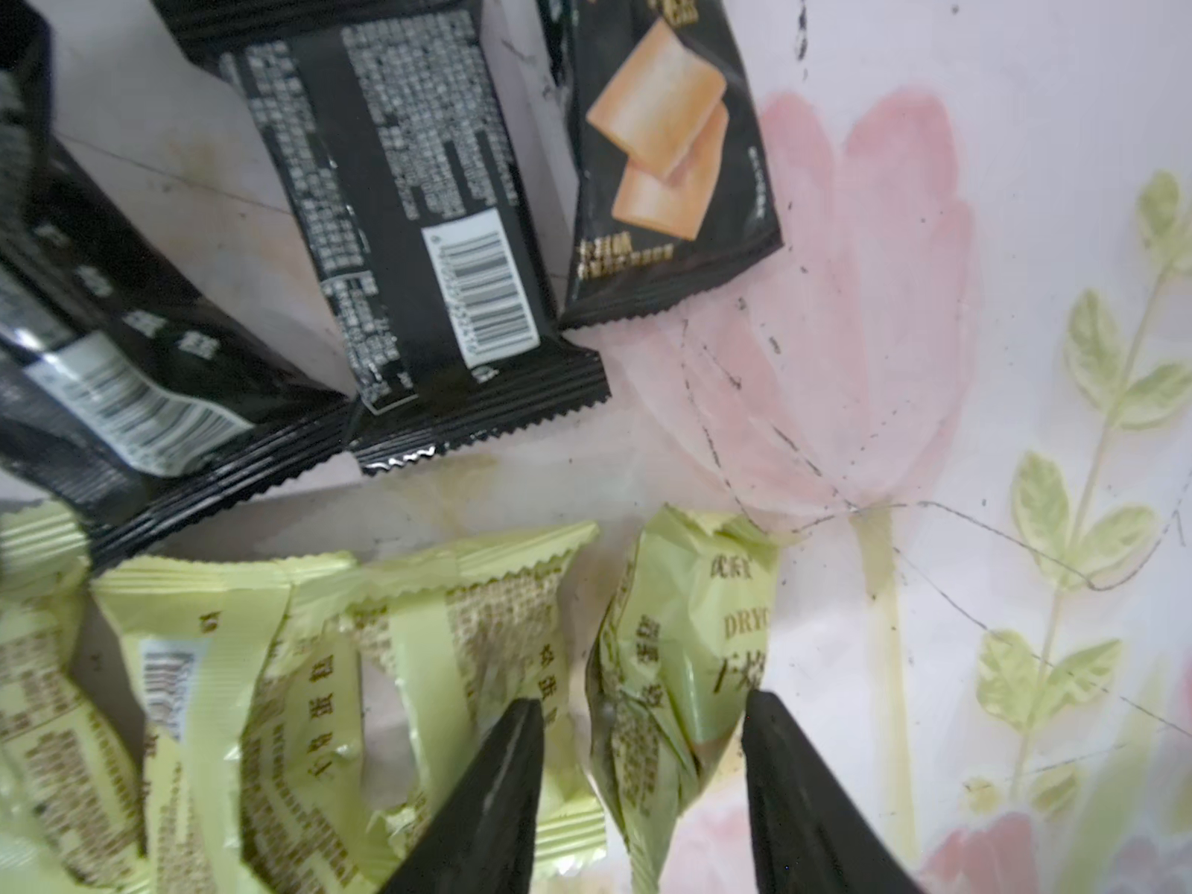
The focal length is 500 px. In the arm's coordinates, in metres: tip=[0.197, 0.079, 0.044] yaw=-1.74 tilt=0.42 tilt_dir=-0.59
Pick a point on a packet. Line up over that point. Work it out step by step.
Packet: pixel (678, 656)
Where the gripper would land: (636, 707)
Offset right in the image ≈ 0.007 m
Offset up in the image ≈ 0.011 m
Image right, in the arm's axes = (cos(yaw), sin(yaw)) = (cos(-1.74), sin(-1.74)) = (-0.168, -0.986)
Image up, in the arm's axes = (-sin(yaw), cos(yaw)) = (0.986, -0.168)
Move = offset right · image right + offset up · image up = 0.007 · (-0.168, -0.986) + 0.011 · (0.986, -0.168) = (0.010, -0.009) m
Target = tip + move = (0.197, 0.079) + (0.010, -0.009) = (0.207, 0.070) m
Length of the move = √(0.010² + (-0.009)²) = 0.013 m
Lined up to begin with (within 0.02 m)? 0.013 < 0.02, so yes
